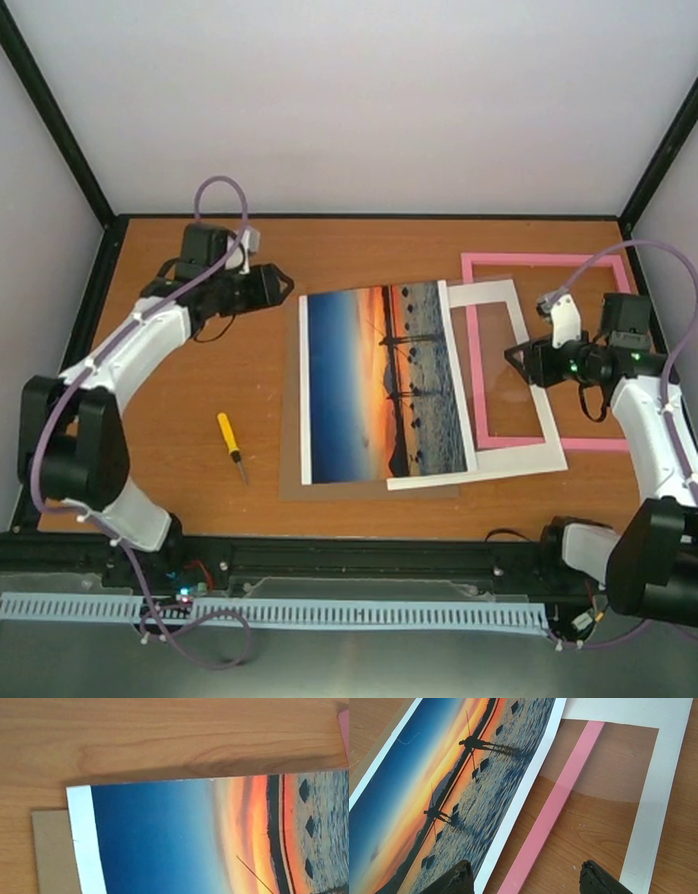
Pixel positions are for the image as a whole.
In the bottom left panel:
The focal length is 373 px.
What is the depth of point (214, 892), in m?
0.299
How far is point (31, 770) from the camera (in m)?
0.251
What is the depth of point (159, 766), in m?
0.306
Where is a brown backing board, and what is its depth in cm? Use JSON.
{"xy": [50, 878], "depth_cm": 24.1}
